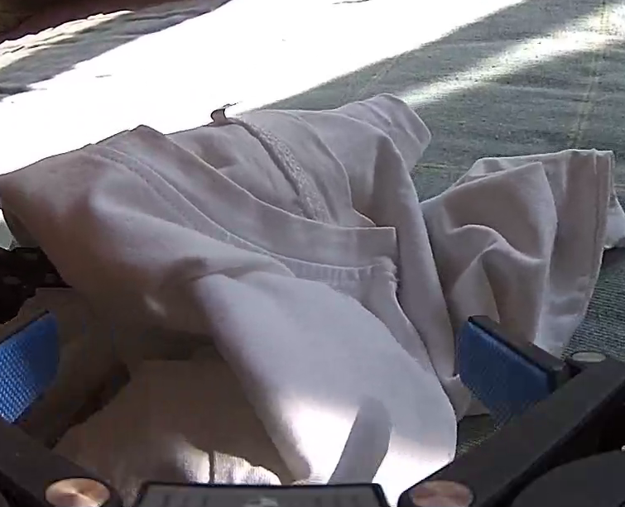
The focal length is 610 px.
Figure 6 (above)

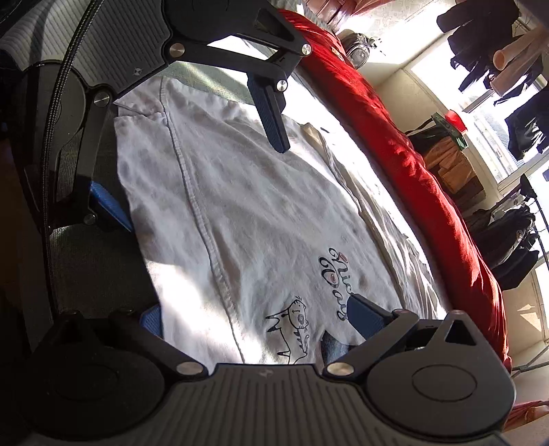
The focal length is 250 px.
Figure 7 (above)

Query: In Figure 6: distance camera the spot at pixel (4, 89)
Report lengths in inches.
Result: The distance from the camera to the spot at pixel (4, 89) is 29.1in.
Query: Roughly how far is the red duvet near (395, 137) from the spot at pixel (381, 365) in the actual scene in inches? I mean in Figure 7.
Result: A straight line from the red duvet near (395, 137) to the spot at pixel (381, 365) would be 31.9in long.
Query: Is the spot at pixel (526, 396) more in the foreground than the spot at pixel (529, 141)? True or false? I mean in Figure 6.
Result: true
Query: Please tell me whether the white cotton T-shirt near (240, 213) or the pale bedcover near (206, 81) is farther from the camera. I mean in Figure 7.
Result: Of the white cotton T-shirt near (240, 213) and the pale bedcover near (206, 81), the more remote from the camera is the pale bedcover.
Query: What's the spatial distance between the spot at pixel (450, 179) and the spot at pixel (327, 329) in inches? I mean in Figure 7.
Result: In the real scene, the spot at pixel (450, 179) and the spot at pixel (327, 329) are separated by 69.0in, point to point.
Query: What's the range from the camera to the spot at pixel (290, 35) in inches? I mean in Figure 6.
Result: The depth of the spot at pixel (290, 35) is 21.3in.
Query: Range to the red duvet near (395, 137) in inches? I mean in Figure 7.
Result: The red duvet near (395, 137) lies at roughly 27.0in from the camera.
